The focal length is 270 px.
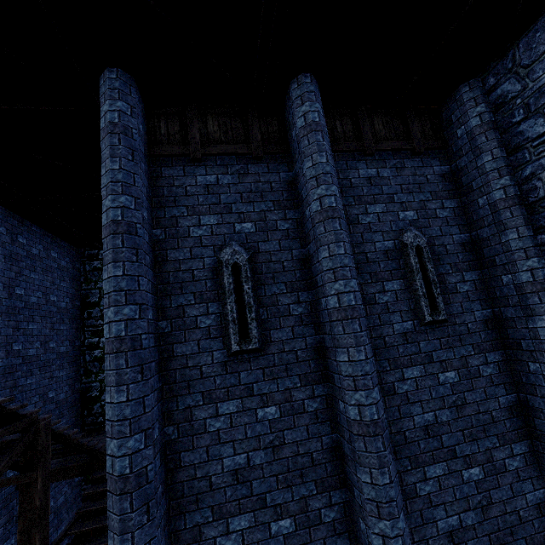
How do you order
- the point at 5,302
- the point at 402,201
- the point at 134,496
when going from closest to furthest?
the point at 134,496 → the point at 402,201 → the point at 5,302

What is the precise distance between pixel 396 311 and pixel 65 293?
35.3 feet

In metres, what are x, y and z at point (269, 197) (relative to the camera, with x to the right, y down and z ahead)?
(-0.05, -1.36, 4.92)

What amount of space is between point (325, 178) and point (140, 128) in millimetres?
3036

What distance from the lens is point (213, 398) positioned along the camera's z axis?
13.3ft

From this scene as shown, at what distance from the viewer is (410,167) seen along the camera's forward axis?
5.54 metres

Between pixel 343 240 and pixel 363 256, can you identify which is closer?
pixel 343 240

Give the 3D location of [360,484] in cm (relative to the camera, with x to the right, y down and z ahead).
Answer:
(117, 281, 361)

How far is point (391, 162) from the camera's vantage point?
550 centimetres

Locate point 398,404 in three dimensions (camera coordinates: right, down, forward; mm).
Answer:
(2076, 2159, 4473)

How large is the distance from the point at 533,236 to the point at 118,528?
7.11m

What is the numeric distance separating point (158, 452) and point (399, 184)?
6011mm

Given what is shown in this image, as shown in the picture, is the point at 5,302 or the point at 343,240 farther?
the point at 5,302

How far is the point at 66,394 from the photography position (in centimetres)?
916

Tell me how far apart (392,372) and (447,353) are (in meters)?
1.12

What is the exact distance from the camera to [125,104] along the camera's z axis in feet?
13.2

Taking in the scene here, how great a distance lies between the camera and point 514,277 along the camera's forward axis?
4707mm

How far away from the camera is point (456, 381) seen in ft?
15.5

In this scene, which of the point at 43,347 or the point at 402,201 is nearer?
the point at 402,201

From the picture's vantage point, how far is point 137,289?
3.54 m

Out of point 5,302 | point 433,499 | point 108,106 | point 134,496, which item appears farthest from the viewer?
point 5,302

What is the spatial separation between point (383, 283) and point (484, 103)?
3896 mm

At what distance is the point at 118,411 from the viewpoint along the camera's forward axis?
3.13m
